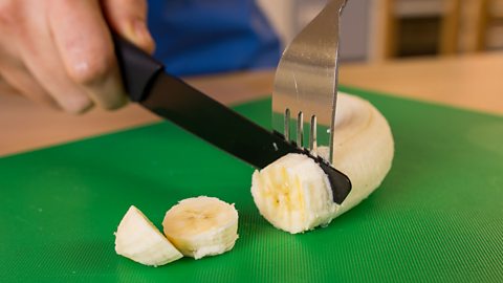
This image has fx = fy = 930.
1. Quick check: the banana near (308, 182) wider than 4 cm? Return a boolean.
false
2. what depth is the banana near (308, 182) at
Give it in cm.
35.2
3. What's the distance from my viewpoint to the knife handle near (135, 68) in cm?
42.4
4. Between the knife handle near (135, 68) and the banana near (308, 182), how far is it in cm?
11.4
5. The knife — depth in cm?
40.3
